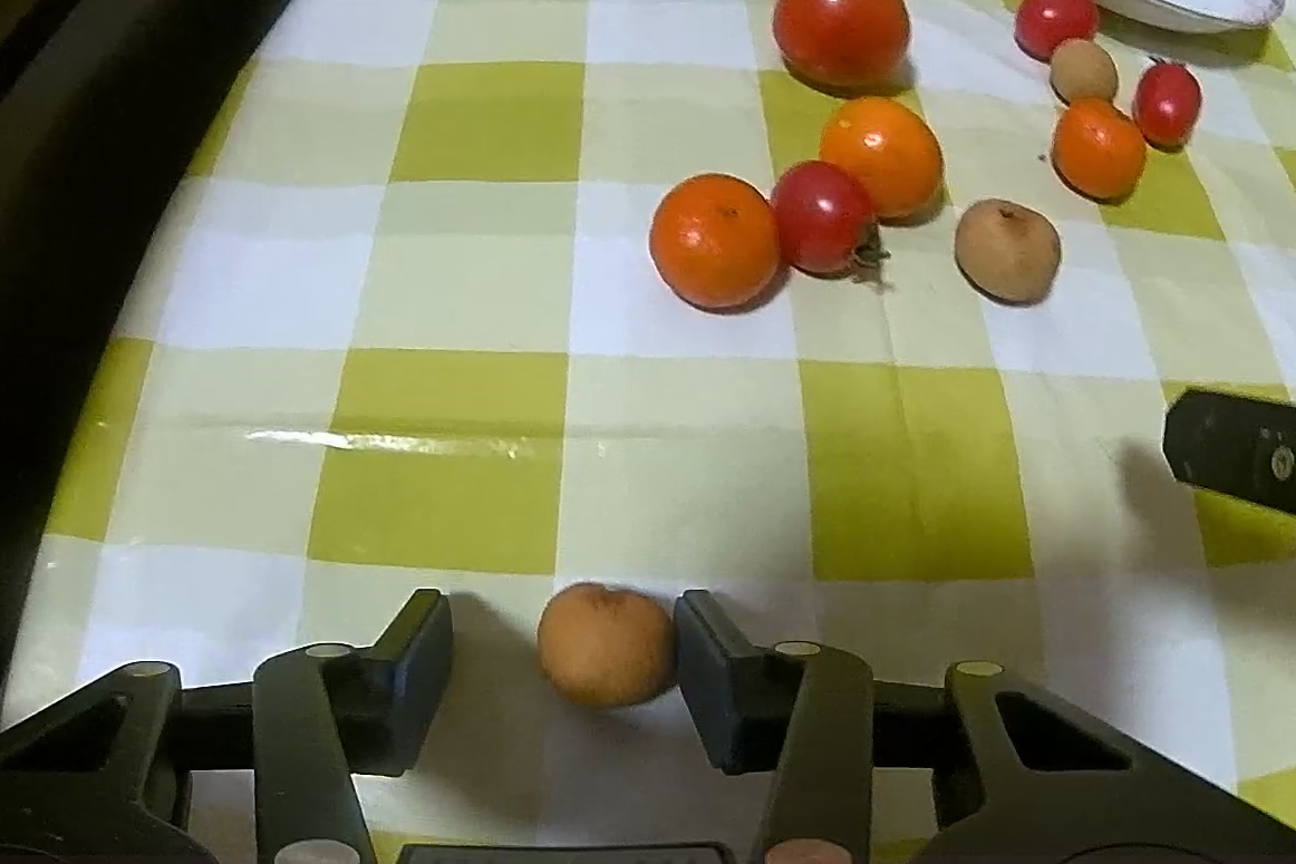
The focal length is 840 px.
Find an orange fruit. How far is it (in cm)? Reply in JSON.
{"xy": [715, 244], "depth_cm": 19.3}
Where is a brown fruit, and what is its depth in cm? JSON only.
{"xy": [603, 642], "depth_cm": 15.2}
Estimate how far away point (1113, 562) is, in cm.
17.1
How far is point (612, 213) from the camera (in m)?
0.22
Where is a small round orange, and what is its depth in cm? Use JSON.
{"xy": [1100, 149], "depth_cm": 21.0}
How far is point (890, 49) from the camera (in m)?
0.23
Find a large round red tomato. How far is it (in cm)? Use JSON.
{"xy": [839, 13], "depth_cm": 22.1}
